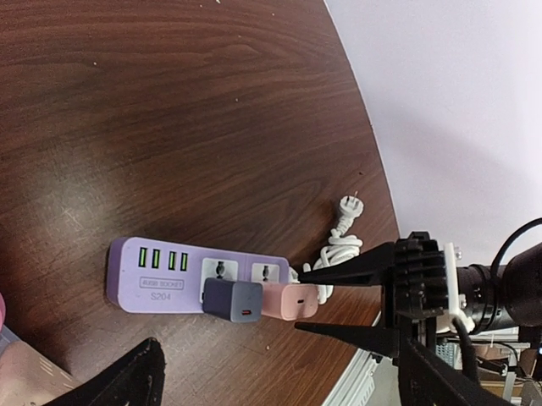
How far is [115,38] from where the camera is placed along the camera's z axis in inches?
7.22

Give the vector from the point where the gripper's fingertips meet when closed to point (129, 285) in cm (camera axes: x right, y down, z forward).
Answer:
(-9.4, -0.7, 6.4)

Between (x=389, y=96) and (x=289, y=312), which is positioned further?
(x=389, y=96)

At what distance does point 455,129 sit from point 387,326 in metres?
0.472

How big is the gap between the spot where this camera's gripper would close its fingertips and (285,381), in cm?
24.5

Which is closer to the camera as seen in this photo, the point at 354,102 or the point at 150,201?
the point at 150,201

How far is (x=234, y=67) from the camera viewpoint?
28.4cm

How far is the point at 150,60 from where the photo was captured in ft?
0.686

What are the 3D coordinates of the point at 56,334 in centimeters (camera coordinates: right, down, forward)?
(-14.7, 8.2, 13.7)

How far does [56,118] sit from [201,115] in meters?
0.131

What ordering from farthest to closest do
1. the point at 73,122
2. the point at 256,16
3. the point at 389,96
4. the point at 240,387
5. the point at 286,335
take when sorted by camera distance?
the point at 389,96 > the point at 256,16 > the point at 286,335 > the point at 240,387 > the point at 73,122

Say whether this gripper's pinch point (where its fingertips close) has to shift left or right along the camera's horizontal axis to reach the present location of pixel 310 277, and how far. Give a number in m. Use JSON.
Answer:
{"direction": "right", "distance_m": 0.023}

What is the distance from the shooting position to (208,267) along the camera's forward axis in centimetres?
20.3

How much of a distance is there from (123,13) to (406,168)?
1.911 ft

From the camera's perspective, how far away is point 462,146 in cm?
49.5

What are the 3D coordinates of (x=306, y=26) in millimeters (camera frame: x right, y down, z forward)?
(47, -313, 413)

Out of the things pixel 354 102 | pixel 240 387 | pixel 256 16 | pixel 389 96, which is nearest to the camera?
pixel 240 387

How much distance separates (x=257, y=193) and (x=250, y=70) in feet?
0.477

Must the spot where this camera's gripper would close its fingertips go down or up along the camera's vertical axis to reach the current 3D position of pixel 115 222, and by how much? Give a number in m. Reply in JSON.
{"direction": "up", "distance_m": 0.044}

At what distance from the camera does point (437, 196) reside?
0.565m

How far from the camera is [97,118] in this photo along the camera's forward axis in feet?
0.574

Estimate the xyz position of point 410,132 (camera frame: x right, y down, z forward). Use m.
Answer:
(0.280, -0.167, 0.546)

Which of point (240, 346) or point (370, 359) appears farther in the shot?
point (370, 359)

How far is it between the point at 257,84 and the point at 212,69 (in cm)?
6.4

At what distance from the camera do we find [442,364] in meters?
0.069

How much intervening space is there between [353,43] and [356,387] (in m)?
0.675

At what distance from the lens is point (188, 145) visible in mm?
235
